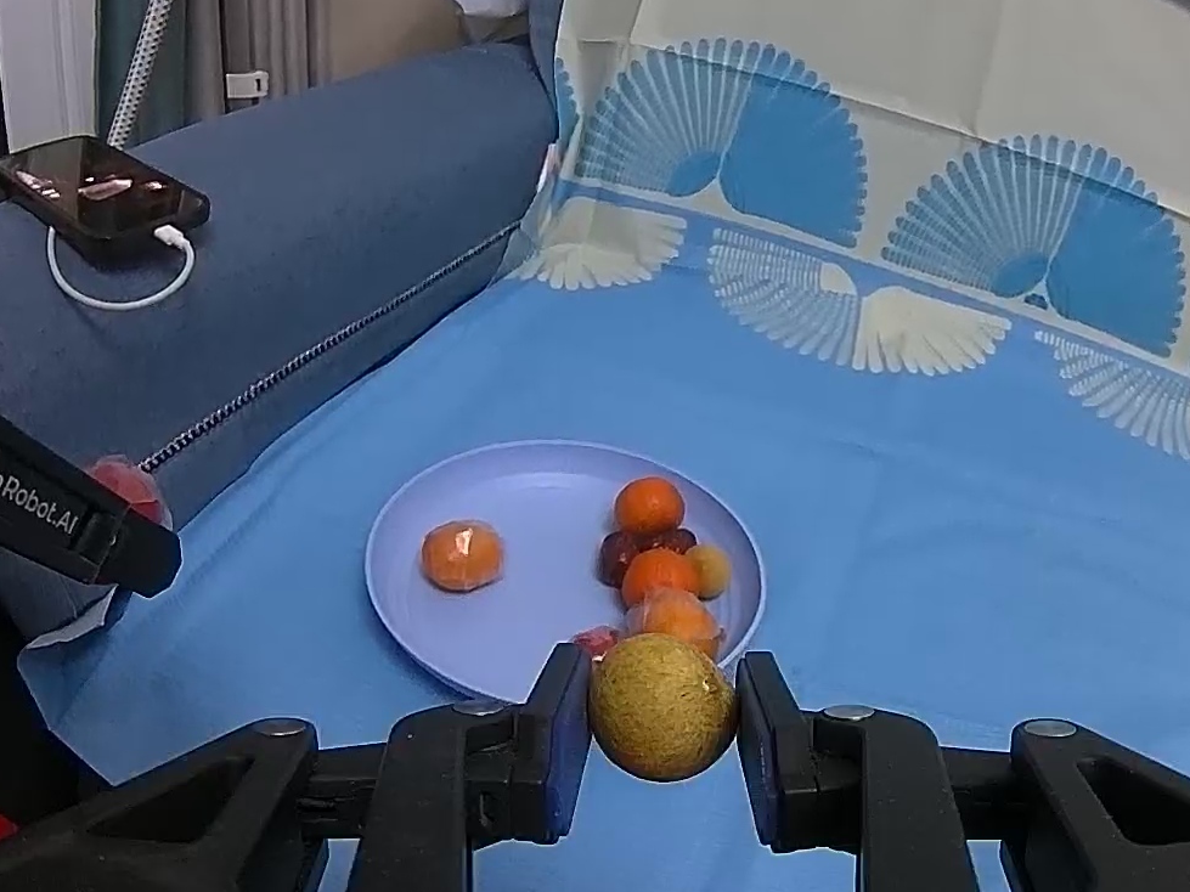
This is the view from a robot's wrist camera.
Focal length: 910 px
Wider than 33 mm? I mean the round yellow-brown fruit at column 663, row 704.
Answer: no
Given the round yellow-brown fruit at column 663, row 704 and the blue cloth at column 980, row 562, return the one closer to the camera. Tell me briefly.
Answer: The round yellow-brown fruit is in front.
